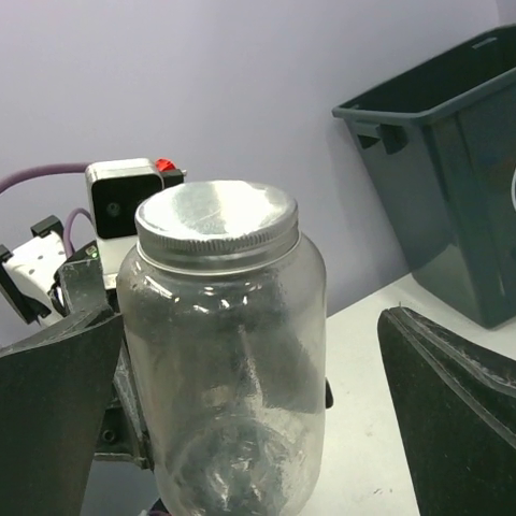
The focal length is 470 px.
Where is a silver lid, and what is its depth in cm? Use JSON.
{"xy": [216, 226], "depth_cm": 13.0}
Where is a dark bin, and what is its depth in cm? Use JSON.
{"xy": [491, 131], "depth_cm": 52.9}
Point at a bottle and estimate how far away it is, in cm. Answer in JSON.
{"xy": [223, 269], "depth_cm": 12.6}
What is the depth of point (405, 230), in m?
0.74
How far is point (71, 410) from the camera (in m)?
0.11
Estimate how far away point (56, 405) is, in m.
0.10
